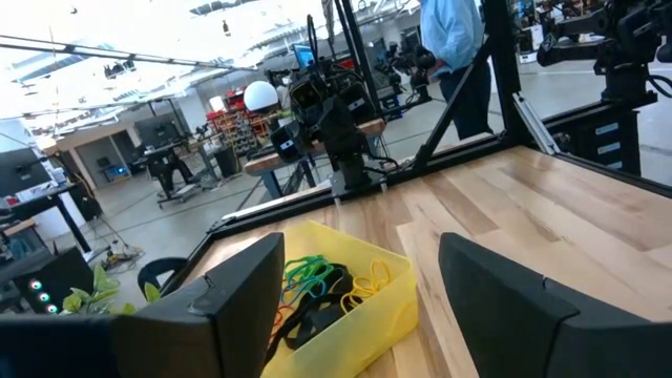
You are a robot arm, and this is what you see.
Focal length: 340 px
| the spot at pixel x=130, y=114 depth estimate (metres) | 4.66 |
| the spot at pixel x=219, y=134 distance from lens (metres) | 4.80 |
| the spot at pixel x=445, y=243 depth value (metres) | 0.10 |
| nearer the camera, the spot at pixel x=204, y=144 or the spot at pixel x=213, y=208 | spot at pixel x=213, y=208 |
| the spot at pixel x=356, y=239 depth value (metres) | 0.41 |
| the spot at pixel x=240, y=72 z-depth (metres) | 4.79 |
